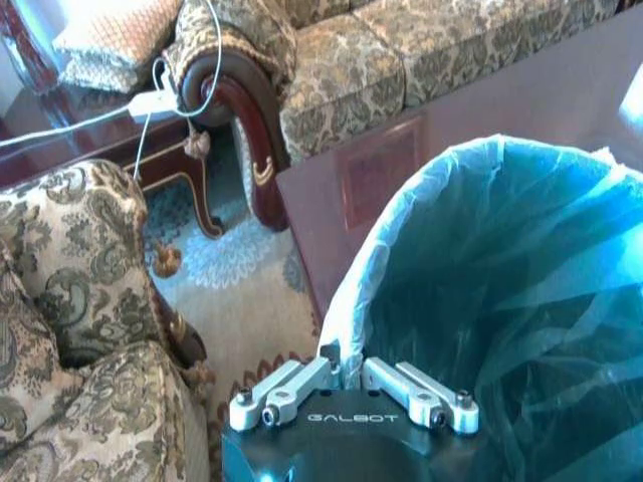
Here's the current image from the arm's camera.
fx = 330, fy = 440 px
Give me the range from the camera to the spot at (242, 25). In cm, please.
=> 120.9
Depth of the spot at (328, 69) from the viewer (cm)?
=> 130.4
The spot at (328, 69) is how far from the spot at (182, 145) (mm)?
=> 614
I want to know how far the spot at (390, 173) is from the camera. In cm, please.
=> 82.3
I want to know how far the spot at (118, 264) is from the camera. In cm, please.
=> 73.7
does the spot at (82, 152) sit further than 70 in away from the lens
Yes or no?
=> no
